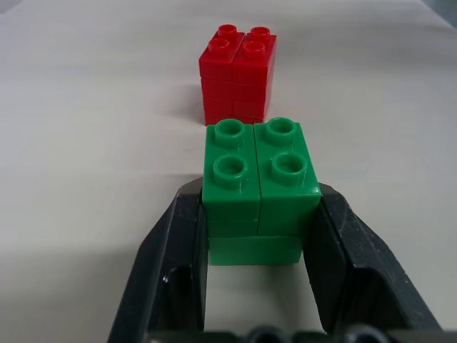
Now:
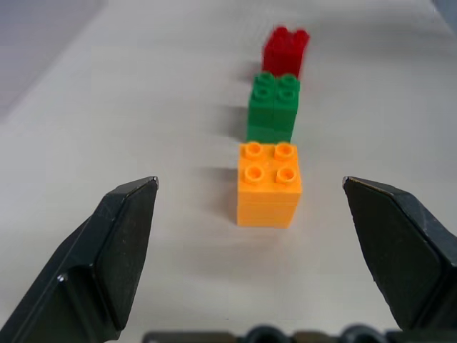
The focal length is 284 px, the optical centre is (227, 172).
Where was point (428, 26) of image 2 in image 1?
[421, 25]
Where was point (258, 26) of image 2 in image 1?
[200, 39]
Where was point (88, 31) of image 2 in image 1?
out of view
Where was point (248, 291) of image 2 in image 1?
out of view
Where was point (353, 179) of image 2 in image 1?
on the gripper
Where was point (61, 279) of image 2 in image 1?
on the gripper
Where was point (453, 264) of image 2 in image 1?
on the gripper
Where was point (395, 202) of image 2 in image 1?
on the gripper
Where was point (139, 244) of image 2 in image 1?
on the gripper
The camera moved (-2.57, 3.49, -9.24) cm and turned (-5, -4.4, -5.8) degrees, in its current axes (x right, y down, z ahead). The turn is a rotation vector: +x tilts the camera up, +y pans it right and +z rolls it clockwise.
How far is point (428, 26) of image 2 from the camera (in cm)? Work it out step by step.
In image 1: (421, 25)
Lens distortion: too large to triangulate
Depth ≈ 29.6 cm
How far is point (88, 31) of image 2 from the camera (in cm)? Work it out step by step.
In image 1: out of view, so can't triangulate
Depth ≈ 28.9 cm
